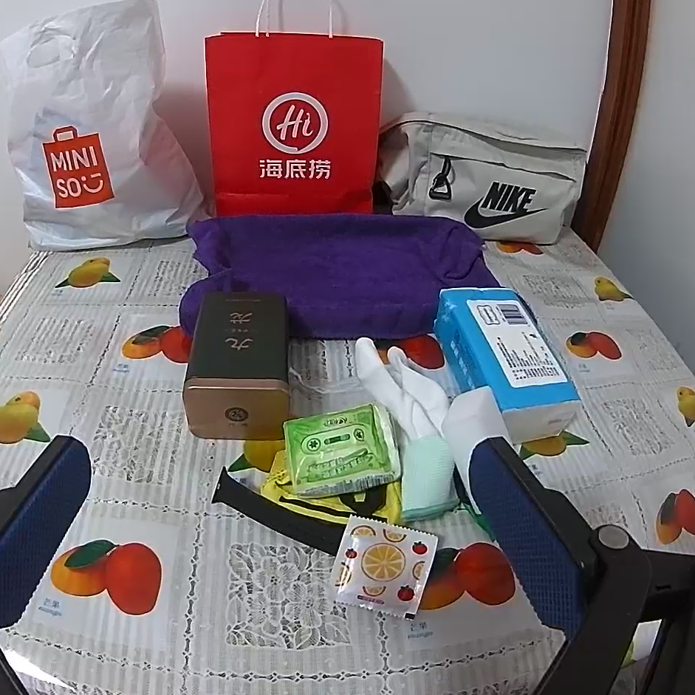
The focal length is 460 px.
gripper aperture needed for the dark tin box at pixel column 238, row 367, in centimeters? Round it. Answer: 8 cm
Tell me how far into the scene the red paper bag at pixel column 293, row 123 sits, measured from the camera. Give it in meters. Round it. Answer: 0.56 m
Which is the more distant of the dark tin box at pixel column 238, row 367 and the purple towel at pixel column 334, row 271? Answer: the purple towel
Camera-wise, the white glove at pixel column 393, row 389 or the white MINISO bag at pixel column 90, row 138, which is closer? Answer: the white glove
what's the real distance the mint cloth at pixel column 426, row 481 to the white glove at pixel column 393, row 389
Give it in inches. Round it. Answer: 3 in
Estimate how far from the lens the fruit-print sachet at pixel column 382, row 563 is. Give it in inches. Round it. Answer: 10 in
